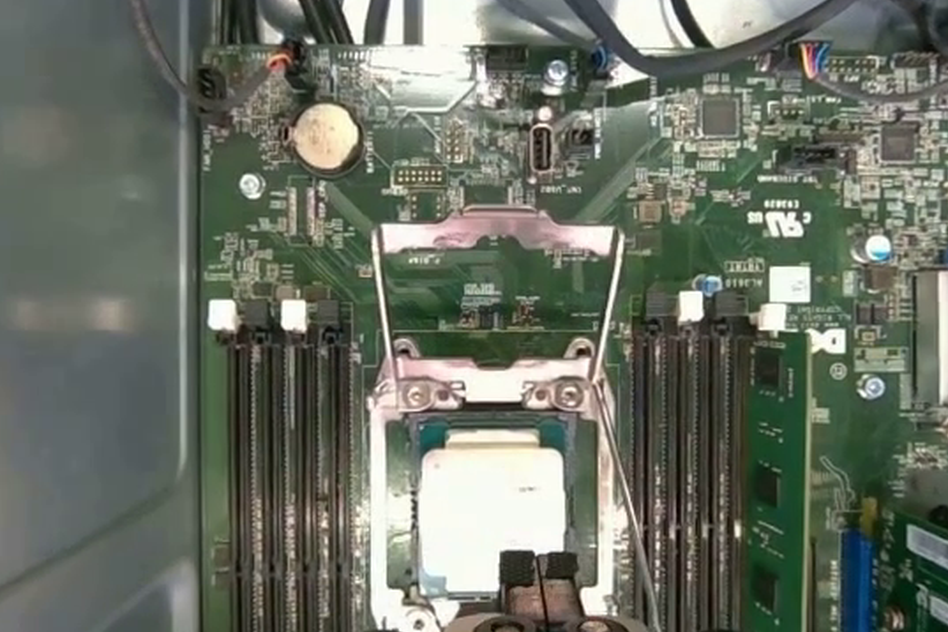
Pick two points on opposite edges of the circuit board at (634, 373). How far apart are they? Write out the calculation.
Real span ≈ 22.5 cm
Endpoints: (202, 373), (913, 373)
Span in the image = 913 - 202 = 711 px
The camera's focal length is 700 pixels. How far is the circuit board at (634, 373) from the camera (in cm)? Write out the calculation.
Depth = focal length * real span / span in the image = 700 * 22.5 / 711 = 22.2 cm
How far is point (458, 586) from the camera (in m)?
0.21
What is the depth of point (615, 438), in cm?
21.9
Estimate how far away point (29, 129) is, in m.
0.14
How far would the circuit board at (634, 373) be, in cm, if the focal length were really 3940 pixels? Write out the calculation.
Depth = focal length * real span / span in the image = 3940 * 22.5 / 711 = 124.7 cm
